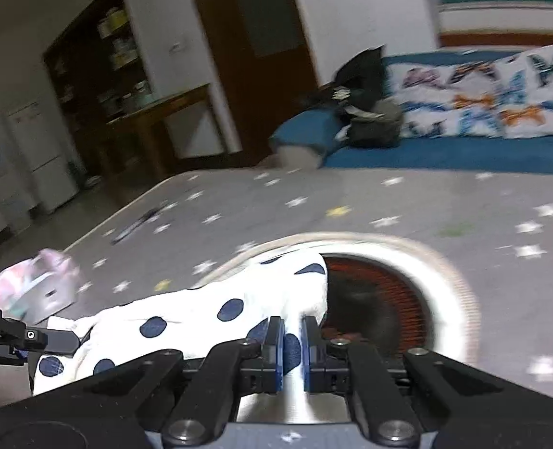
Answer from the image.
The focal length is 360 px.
Estimate the camera's range to the grey star-print mat @ (532, 291).
roughly 0.25 meters
I'd like the distance from the camera to the spot at (197, 50).
roughly 2.55 meters
What's the depth to the spot at (470, 255)?
roughly 0.32 meters
From where this photo was taken, how far away is the spot at (17, 155)?
roughly 3.57 meters
Between the spot at (285, 154) and the spot at (491, 209), what's closest to the camera?
the spot at (491, 209)
